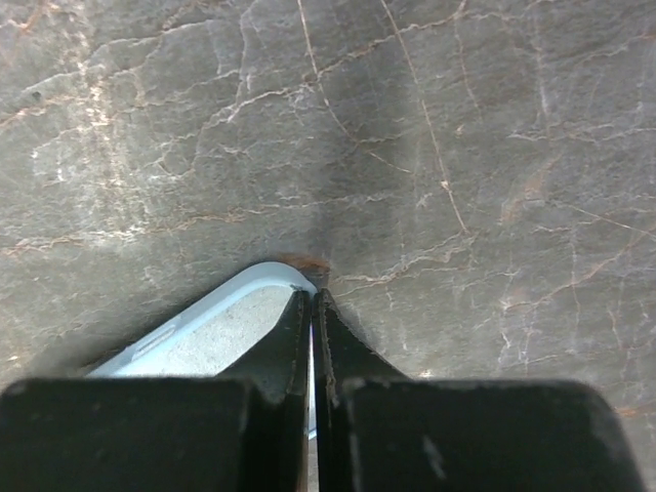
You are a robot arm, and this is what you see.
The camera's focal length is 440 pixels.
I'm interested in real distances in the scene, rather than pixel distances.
The distance from the spot at pixel (18, 222) to the spot at pixel (450, 114) is 13.2 cm.
From where the picture was taken, the spot at pixel (73, 268) is about 14.3 cm away.
Looking through the camera, the spot at pixel (197, 306) is about 15.4 cm away.
Looking through the camera, the spot at pixel (405, 245) is about 14.9 cm away.
In the real scene, the spot at pixel (581, 84) and the spot at pixel (197, 306) are separated by 13.7 cm, point to point.
Straight-line distance, the spot at pixel (73, 268) to the spot at pixel (405, 245): 11.0 cm.
